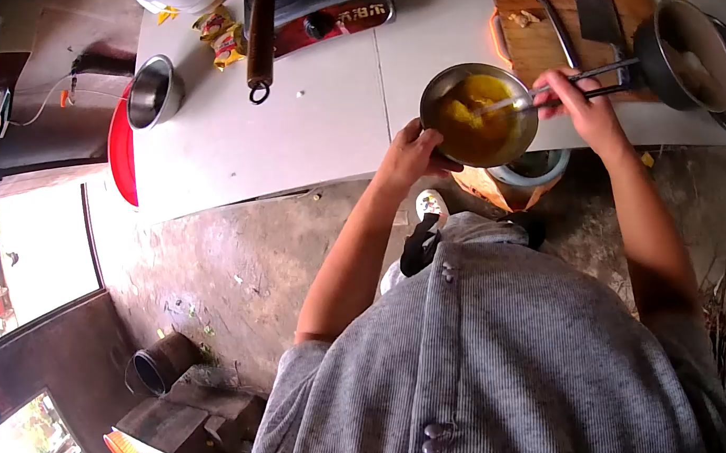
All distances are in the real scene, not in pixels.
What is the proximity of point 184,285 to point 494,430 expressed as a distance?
6.585ft

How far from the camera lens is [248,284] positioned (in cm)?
161.4

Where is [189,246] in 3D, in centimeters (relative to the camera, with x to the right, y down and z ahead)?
(-101.0, 10.3, 166.9)

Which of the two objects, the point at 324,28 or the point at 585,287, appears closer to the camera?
the point at 585,287

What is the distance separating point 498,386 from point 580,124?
0.278 meters

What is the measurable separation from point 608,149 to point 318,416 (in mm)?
371

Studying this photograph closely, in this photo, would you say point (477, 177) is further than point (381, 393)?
Yes

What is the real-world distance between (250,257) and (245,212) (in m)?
0.233

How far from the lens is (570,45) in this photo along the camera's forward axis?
437 mm

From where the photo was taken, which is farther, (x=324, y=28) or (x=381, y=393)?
(x=324, y=28)

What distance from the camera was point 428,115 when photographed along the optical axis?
1.308 ft

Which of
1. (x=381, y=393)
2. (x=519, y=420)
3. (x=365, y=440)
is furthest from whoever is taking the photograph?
(x=381, y=393)

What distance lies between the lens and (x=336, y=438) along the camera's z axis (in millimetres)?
174

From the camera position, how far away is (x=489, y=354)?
7.31 inches

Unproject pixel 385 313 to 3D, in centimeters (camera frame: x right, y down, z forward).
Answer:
(1.7, 6.8, 24.6)

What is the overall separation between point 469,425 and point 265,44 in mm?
420

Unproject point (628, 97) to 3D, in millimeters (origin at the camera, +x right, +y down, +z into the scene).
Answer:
(449, -240, 385)

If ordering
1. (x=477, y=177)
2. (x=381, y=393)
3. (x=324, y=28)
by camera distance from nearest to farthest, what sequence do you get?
(x=381, y=393)
(x=324, y=28)
(x=477, y=177)

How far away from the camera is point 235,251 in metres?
1.606

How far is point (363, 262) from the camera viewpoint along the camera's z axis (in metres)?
0.360

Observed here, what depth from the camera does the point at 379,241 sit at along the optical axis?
0.375 meters

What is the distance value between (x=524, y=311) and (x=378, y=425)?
0.421ft

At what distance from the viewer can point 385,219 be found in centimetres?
37.2
